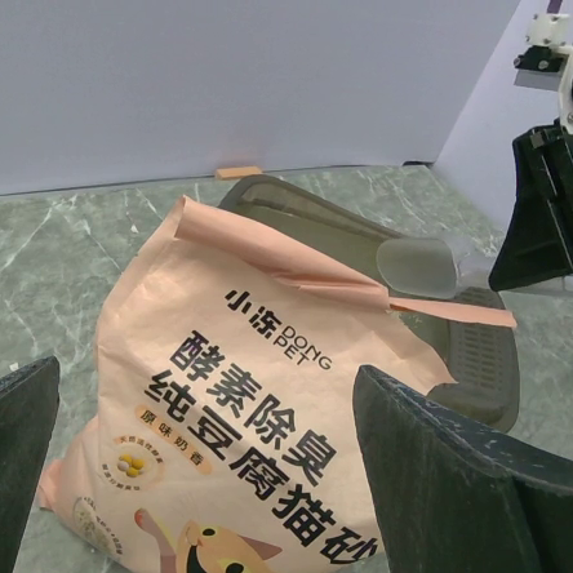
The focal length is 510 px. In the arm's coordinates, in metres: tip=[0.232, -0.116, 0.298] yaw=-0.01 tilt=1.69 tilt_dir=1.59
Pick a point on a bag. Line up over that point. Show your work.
Bag: at (214, 474)
Going straight down, the gripper lands: below the image
Offset right in the image: about 0.028 m
Offset up in the image: about 0.048 m
Image right, in the arm's axes = (cos(yaw), sin(yaw)) = (cos(-0.01), sin(-0.01)) = (1.000, -0.010)
Image up, in the arm's axes = (-sin(yaw), cos(yaw)) = (0.010, 1.000)
Move = offset right * image right + offset up * image up = 0.028 * (1.000, -0.010) + 0.048 * (0.010, 1.000) = (0.028, 0.048) m
New position = tip + move = (0.232, -0.116) + (0.028, 0.048) = (0.260, -0.068) m
Length of the move = sqrt(0.028^2 + 0.048^2) = 0.056 m
Lined up before the move (within 0.02 m)? 0.056 >= 0.02, so no
